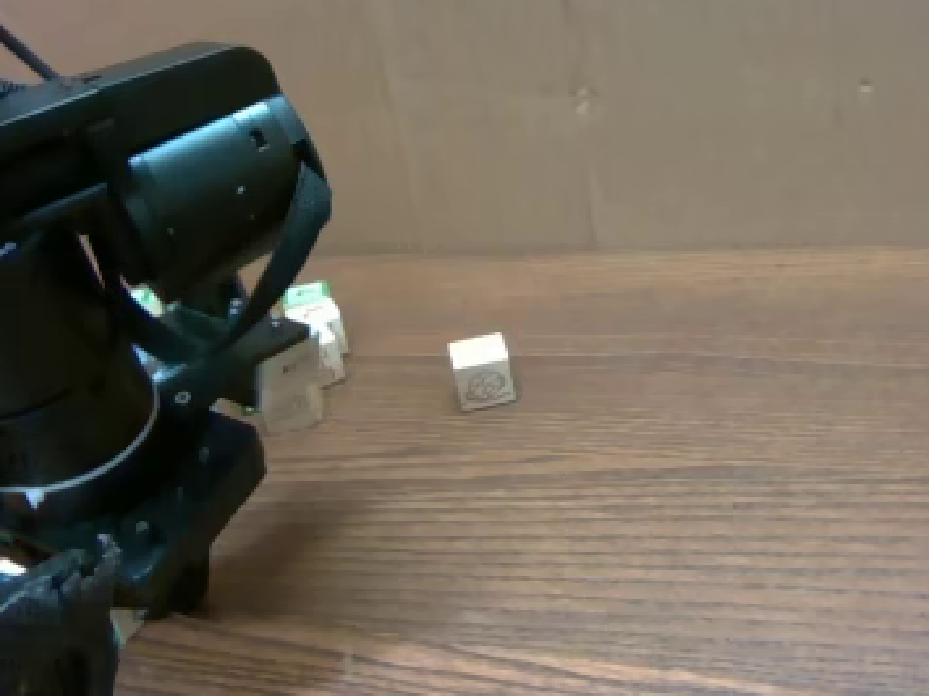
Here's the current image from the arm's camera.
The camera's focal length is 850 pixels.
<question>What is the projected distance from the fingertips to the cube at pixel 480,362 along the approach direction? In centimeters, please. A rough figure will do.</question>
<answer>The remaining forward travel before the fingers are even with the cube at pixel 480,362 is 33 centimeters.</answer>
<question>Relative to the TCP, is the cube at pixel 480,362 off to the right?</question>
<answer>no</answer>
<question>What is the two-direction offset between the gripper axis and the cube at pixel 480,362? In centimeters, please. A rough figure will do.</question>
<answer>In the gripper's frame, pointing the fingers straight at the cube at pixel 480,362 calls for a shift of 4 centimeters to the left and 16 centimeters down.</answer>
